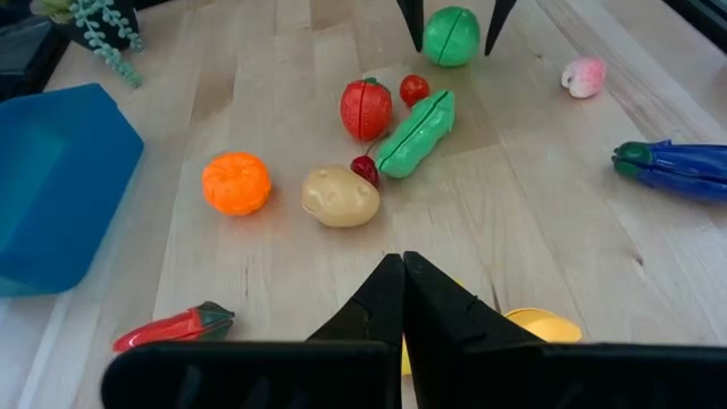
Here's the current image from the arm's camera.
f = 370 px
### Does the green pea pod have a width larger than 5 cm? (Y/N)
N

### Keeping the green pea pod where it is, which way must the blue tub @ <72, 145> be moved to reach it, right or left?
right

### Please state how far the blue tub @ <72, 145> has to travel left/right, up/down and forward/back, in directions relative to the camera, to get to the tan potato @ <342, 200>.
22 cm right; 5 cm down; 5 cm back

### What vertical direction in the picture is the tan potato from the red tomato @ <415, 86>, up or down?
down

